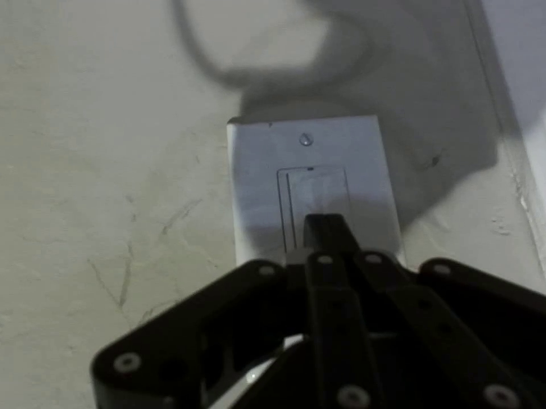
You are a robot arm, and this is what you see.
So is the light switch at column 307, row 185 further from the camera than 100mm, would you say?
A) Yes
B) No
A

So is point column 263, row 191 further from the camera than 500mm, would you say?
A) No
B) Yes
A

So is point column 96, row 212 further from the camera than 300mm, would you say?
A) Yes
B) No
B

